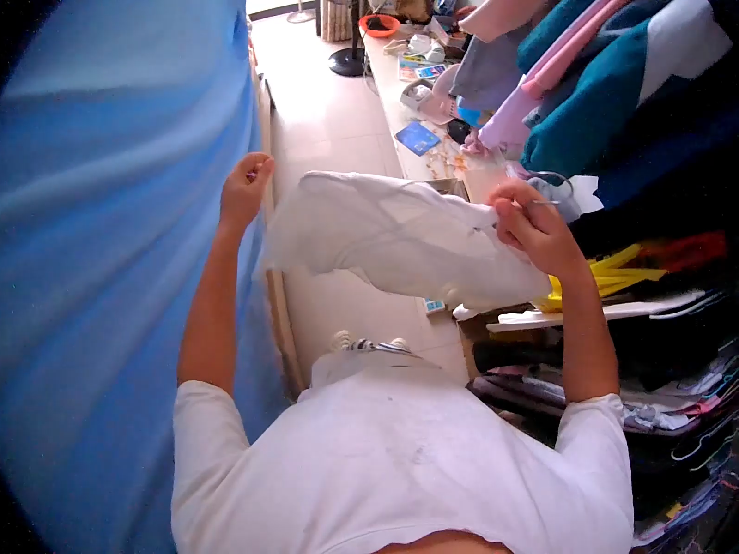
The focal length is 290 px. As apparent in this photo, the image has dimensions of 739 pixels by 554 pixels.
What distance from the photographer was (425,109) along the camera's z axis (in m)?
1.05

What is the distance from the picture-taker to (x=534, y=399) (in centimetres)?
65.0

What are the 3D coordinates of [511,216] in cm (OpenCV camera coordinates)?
(13.3, -5.8, 24.3)

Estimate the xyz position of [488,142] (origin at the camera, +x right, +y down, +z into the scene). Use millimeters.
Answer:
(283, -329, 593)

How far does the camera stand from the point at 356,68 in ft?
4.92

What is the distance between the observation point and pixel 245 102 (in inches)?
30.21

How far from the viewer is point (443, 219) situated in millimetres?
292

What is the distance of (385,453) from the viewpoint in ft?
0.65

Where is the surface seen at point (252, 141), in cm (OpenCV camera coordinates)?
(-39.7, -44.8, 81.4)

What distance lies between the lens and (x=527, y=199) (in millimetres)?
228

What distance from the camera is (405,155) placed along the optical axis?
1.06m

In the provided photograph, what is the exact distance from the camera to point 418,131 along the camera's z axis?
1058 millimetres
